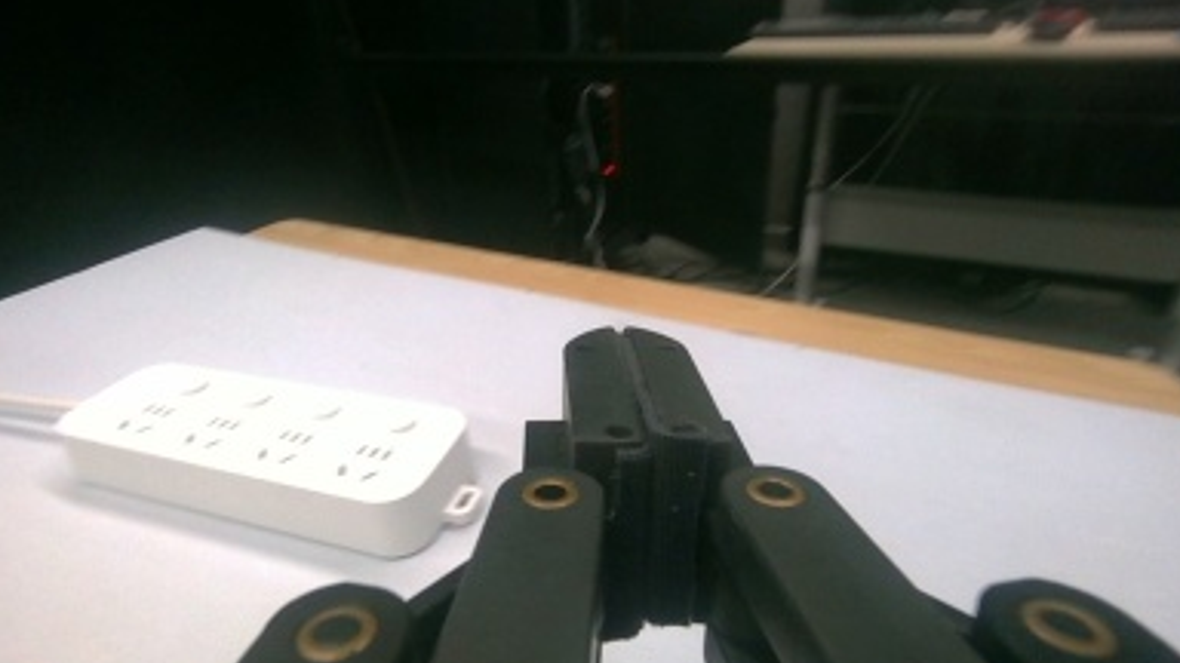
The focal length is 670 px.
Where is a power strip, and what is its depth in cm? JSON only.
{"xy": [327, 465], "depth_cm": 29.3}
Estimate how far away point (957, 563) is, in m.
0.268
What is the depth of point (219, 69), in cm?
142.1
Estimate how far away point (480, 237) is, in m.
1.842
